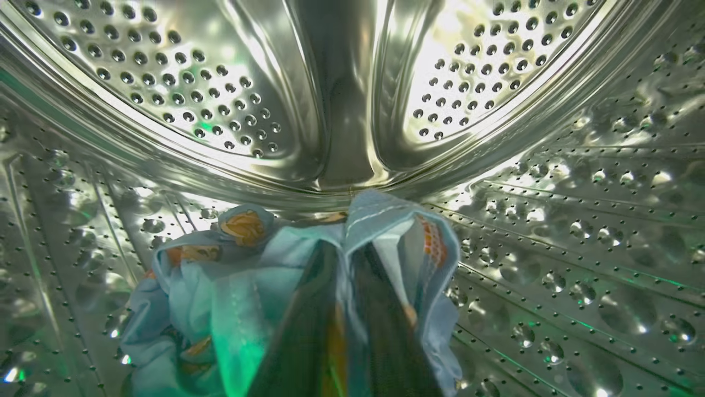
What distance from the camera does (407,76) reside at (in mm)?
213

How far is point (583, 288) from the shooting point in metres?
0.16

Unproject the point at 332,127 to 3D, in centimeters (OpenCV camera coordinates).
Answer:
(-1.6, -5.6, 23.2)

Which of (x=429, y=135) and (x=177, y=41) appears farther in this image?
(x=429, y=135)

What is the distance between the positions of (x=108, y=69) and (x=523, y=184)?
0.33 metres

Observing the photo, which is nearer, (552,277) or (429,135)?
(552,277)

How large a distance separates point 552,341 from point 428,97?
19.0cm

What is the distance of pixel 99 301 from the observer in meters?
0.15

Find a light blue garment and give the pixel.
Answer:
[232, 287]

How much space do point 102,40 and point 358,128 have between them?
0.19 metres

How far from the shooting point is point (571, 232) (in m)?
0.18

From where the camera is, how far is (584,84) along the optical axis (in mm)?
205

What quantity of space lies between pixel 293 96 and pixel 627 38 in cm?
24.9

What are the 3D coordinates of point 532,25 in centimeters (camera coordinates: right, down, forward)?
(13.4, -12.4, 19.4)

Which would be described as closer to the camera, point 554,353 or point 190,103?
point 554,353

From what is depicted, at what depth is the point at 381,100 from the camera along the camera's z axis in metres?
0.22

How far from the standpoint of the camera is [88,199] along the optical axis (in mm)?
179

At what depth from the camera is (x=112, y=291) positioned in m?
0.16
